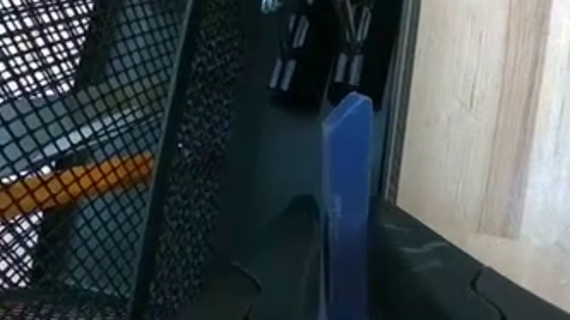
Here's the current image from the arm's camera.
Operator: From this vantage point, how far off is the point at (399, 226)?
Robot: 8.9 centimetres
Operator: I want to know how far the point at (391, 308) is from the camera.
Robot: 8.6 centimetres
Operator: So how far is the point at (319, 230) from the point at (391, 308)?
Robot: 1.8 centimetres
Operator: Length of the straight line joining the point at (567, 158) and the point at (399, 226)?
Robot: 6.5 centimetres
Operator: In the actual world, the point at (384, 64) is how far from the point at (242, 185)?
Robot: 4.7 centimetres
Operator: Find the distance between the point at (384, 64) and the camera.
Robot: 13.3 centimetres
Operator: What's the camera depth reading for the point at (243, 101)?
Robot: 14.8 centimetres
